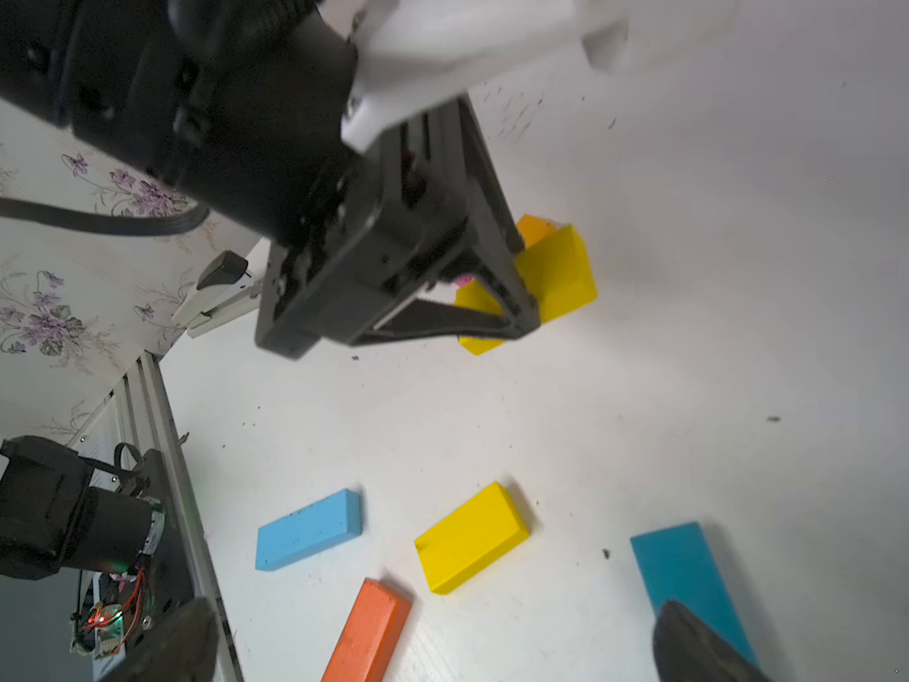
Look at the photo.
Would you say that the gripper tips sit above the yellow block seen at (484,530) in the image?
no

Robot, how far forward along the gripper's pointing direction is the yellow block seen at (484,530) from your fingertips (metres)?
0.115

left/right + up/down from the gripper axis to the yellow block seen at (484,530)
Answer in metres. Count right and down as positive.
[0.031, 0.088]

